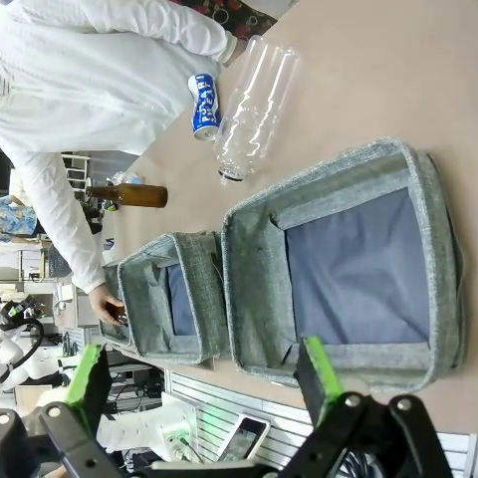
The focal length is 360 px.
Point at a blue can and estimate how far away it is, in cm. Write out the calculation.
Position in the image: (205, 105)
Edge pixels: (194, 108), (218, 105)
Size in the image = sqrt((218 - 194)^2 + (108 - 105)^2) = 24 px
Real size: about 4.5 cm
Distance = focal length * real size / size in the image = 360 * 4.5 / 24 = 67.5 cm
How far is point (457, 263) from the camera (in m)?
0.263
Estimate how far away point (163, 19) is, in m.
0.611
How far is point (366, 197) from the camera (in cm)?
36.9
